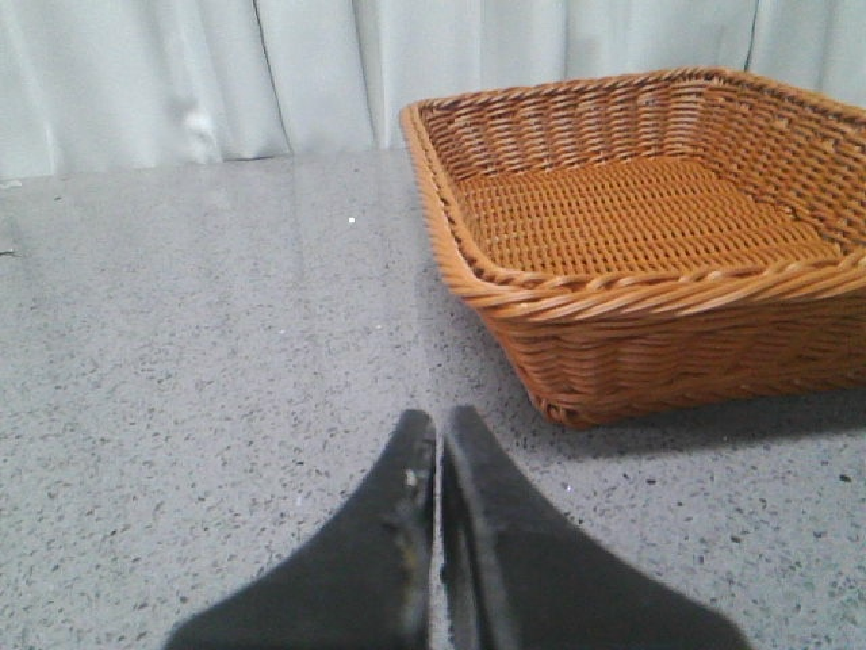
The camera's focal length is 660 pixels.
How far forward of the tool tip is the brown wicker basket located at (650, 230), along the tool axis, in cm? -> 26.4 cm.
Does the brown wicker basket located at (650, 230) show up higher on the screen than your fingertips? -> Yes.
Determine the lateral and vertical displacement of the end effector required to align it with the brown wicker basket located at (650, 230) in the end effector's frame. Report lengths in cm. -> Right by 12.5 cm, then down by 2.4 cm.
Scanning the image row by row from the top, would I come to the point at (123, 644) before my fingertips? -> No.
